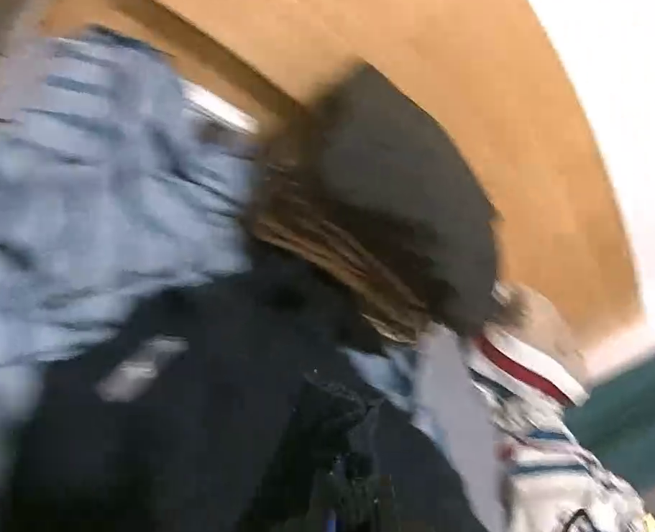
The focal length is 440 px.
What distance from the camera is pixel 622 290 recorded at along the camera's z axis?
1025mm

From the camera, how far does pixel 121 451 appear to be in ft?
0.852

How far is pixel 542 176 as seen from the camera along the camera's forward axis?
0.723 metres

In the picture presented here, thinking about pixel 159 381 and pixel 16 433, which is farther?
pixel 159 381

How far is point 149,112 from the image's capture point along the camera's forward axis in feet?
1.360

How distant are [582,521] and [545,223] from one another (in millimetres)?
598

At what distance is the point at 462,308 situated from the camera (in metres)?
0.487

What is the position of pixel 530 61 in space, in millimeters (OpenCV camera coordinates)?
(286, -321, 562)

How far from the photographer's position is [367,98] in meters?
0.442

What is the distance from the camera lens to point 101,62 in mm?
372

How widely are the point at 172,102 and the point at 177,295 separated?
0.218 metres

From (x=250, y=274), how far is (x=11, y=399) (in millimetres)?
254

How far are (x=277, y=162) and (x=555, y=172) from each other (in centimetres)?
52.5

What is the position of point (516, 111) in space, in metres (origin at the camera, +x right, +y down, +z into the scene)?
(0.286, -0.256, 0.625)

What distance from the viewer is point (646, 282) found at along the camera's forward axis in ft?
3.303

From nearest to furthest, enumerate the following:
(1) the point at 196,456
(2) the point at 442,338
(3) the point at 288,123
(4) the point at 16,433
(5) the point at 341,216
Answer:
(4) the point at 16,433, (1) the point at 196,456, (5) the point at 341,216, (3) the point at 288,123, (2) the point at 442,338

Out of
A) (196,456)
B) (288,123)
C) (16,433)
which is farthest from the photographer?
(288,123)

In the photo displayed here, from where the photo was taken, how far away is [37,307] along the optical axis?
26.9 centimetres

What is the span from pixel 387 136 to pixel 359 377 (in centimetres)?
28.5

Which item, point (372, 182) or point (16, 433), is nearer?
point (16, 433)

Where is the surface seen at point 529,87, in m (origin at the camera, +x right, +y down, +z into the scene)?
(0.297, -0.291, 0.595)

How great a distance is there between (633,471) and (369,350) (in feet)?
3.279

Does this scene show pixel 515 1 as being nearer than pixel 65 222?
No
